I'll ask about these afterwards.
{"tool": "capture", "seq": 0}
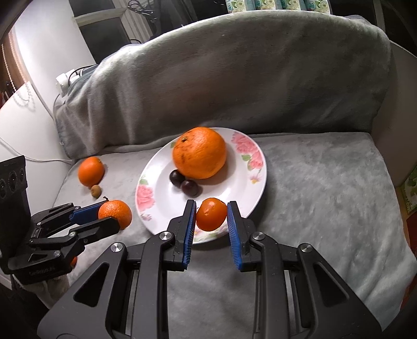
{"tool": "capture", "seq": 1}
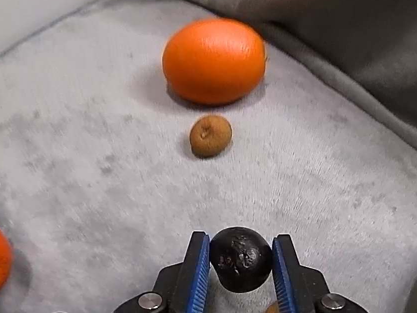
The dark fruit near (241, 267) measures 2.3 cm across.
